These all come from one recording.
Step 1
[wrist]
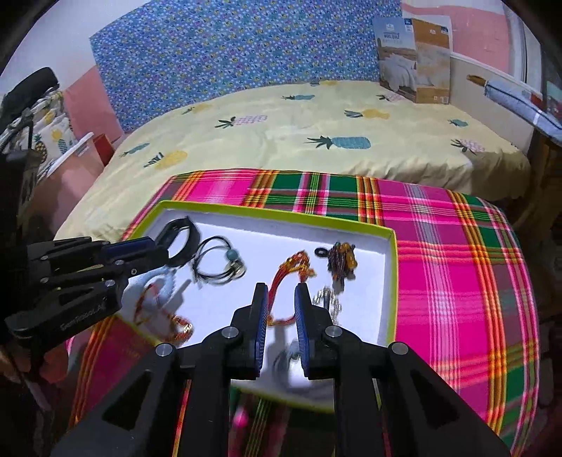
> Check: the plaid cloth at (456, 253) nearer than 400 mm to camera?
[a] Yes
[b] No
[a] Yes
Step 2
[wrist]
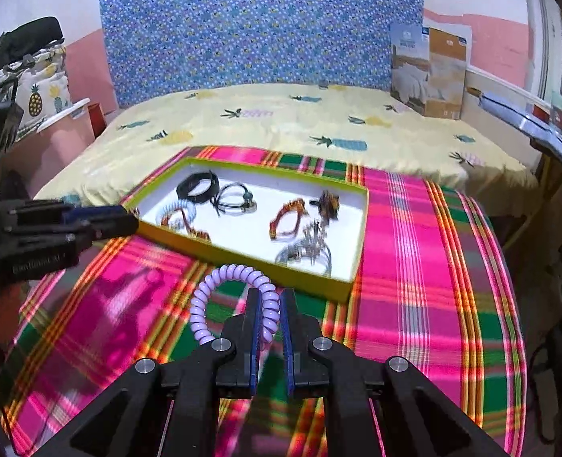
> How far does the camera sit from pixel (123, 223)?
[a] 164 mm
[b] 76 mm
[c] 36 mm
[a] 164 mm
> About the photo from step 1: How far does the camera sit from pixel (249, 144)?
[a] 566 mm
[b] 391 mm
[a] 566 mm
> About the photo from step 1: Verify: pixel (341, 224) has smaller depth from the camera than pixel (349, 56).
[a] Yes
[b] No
[a] Yes
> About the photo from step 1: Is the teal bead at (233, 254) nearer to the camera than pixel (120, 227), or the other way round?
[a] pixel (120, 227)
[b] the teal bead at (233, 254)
[b] the teal bead at (233, 254)
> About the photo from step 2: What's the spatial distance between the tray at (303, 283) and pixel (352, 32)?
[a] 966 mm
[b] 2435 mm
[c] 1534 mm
[c] 1534 mm
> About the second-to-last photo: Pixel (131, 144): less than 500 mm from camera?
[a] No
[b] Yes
[a] No
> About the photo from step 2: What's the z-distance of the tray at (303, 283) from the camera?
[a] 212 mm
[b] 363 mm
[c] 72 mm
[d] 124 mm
[a] 212 mm
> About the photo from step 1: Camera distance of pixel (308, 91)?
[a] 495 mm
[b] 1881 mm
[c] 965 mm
[c] 965 mm
